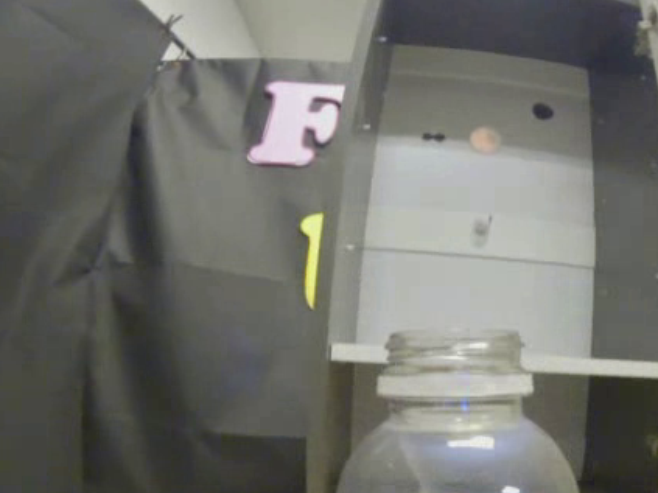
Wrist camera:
**Question:** I want to know how far the spot at (198, 61) is from the camera. (in millimeters) Use a full sentence.
**Answer:** The distance from the camera to the spot at (198, 61) is 1624 millimetres.

**Question:** How do the spot at (70, 195) and the spot at (495, 417) compare, which is closer to the camera? Use a full sentence.
**Answer:** When the spot at (70, 195) and the spot at (495, 417) are compared by distance to the camera, the closer is the spot at (495, 417).

**Question:** Depth difference? the spot at (282, 274) vs. the spot at (467, 45). (in millimeters) Use a full sentence.
**Answer:** Along the optical axis, the spot at (282, 274) is offset behind the spot at (467, 45) by 366 millimetres.

**Question:** Which of these two is further from the camera: the spot at (56, 333), the spot at (593, 451)? Use a full sentence.
**Answer:** Between the spot at (56, 333) and the spot at (593, 451), the one lying at greater depth is the spot at (56, 333).

**Question:** If you measured straight from the spot at (593, 451) to the spot at (282, 274) with a ruler, what would you get? (in millimeters) Use a full sentence.
**Answer:** Going straight from the spot at (593, 451) to the spot at (282, 274) covers 833 millimetres.

